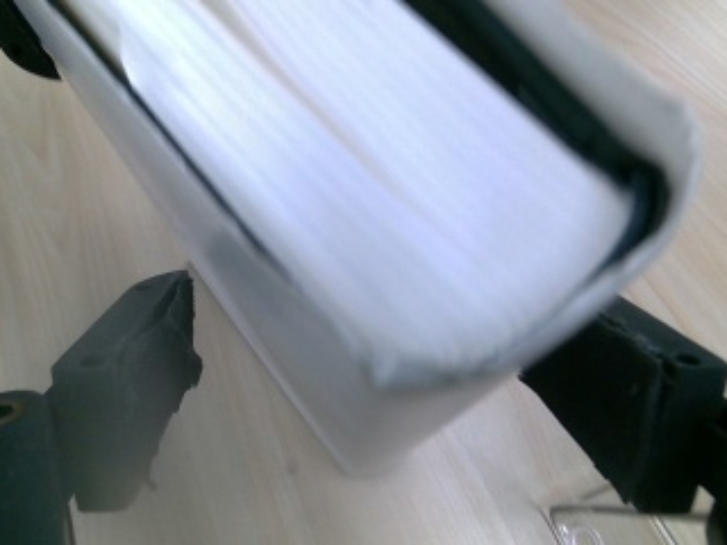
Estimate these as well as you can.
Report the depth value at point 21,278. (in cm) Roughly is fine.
~27 cm
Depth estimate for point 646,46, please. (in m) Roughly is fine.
~0.39 m
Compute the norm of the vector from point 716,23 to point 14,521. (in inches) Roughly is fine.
~20 in
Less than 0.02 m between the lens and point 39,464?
Nope
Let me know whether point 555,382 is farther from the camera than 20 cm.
Nope
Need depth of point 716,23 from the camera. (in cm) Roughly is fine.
~40 cm
